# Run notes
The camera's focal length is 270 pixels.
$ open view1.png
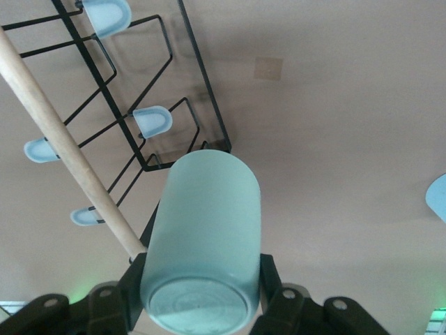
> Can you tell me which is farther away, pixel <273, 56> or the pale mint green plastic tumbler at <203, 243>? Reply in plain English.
Comparing how far pixel <273, 56> and the pale mint green plastic tumbler at <203, 243> are from the camera, the farther is pixel <273, 56>.
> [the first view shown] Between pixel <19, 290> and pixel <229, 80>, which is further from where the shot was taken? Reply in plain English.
Of pixel <229, 80> and pixel <19, 290>, the one with the larger depth is pixel <19, 290>.
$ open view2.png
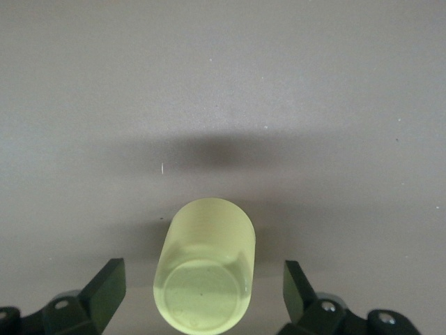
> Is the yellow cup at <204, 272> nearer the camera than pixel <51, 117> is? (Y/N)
Y
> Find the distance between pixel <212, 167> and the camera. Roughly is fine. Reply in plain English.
Pixel <212, 167> sits 227 millimetres from the camera.
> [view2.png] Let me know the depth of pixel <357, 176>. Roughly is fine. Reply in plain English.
The camera is separated from pixel <357, 176> by 226 millimetres.
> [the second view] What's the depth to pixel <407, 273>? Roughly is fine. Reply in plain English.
The depth of pixel <407, 273> is 235 millimetres.
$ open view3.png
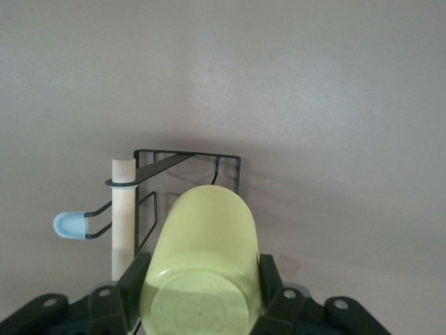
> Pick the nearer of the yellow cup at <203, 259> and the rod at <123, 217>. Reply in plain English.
Of the yellow cup at <203, 259> and the rod at <123, 217>, the lower depth value goes to the yellow cup.
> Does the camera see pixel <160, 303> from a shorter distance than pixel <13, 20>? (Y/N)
Y
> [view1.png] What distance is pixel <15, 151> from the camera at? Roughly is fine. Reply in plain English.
Pixel <15, 151> has a depth from the camera of 409 millimetres.
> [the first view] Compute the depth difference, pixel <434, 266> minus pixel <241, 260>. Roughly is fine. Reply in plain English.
Pixel <434, 266> is more remote from the camera than pixel <241, 260> by 317 millimetres.
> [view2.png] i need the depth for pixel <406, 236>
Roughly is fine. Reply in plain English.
By my estimate, pixel <406, 236> is 231 millimetres from the camera.
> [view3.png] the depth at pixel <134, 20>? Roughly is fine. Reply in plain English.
Pixel <134, 20> has a depth from the camera of 314 millimetres.
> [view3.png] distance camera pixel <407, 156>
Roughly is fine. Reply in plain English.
From where the picture was taken, pixel <407, 156> is about 306 millimetres away.
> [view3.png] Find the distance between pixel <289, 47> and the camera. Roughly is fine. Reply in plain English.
Pixel <289, 47> is at a depth of 301 millimetres.
